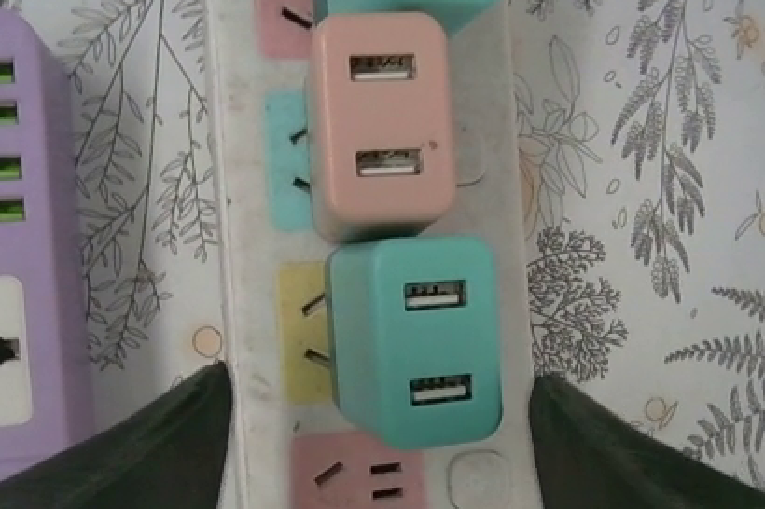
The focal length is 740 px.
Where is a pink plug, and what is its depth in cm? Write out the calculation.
Position in the image: (379, 123)
Edges: (373, 14), (386, 226)
Span in pixels = √((386 - 373)² + (226 - 14)²) = 212 px
True span ≈ 4.0 cm
Depth = focal length × true span / span in pixels = 740 × 4.0 / 212 = 14.0 cm
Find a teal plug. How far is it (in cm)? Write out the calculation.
Position in the image: (415, 343)
Edges: (407, 238), (420, 448)
Span in pixels = √((420 - 407)² + (448 - 238)²) = 210 px
True span ≈ 3.9 cm
Depth = focal length × true span / span in pixels = 740 × 3.9 / 210 = 13.7 cm
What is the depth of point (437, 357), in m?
0.14
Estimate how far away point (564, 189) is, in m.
0.23
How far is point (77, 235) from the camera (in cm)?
19.3
